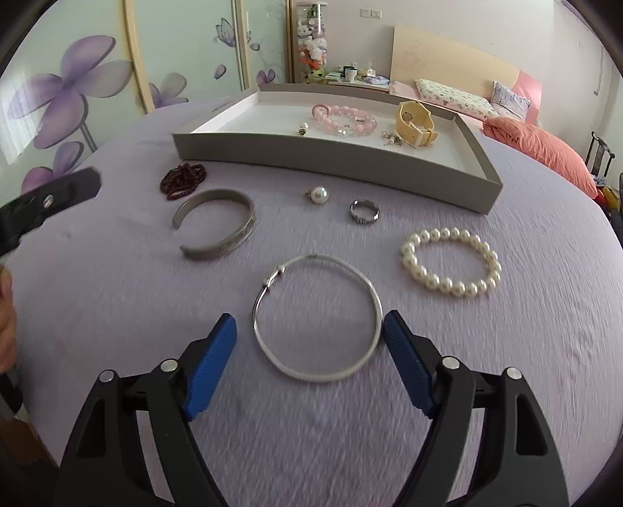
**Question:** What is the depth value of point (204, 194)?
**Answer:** About 18.0 centimeters.

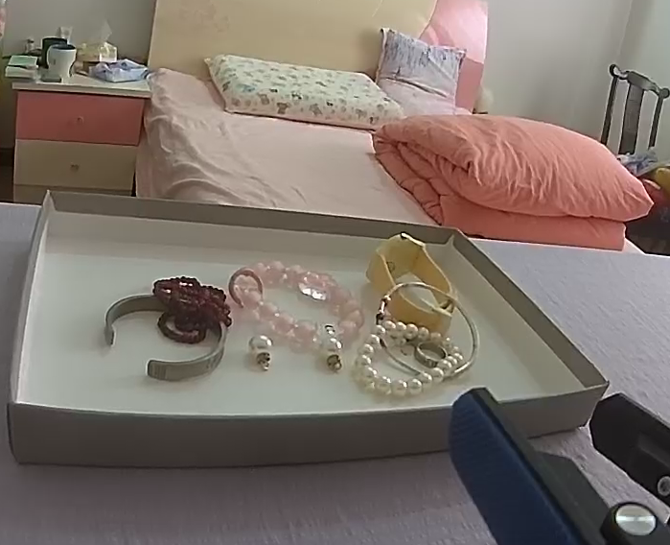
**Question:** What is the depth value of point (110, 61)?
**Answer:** About 186.4 centimeters.

